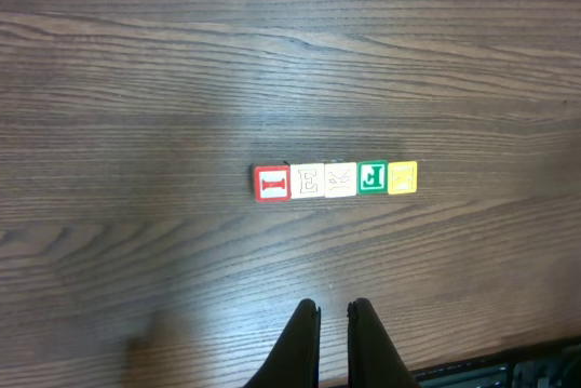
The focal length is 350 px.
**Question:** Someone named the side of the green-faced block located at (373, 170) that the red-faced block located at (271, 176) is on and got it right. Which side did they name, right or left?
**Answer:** left

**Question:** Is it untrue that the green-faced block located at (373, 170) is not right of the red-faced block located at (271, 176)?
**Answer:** yes

